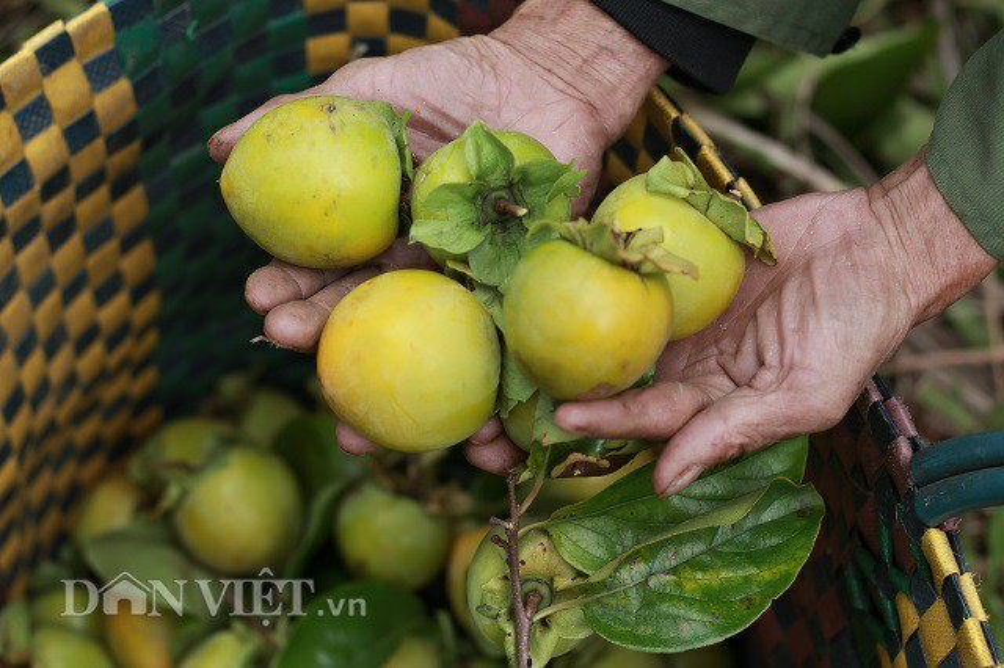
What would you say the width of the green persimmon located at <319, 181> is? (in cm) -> 6.0 cm
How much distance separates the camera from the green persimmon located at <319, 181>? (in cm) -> 56.0 cm
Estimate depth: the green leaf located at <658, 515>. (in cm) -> 57.3 cm
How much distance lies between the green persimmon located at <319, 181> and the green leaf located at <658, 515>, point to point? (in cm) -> 16.5 cm
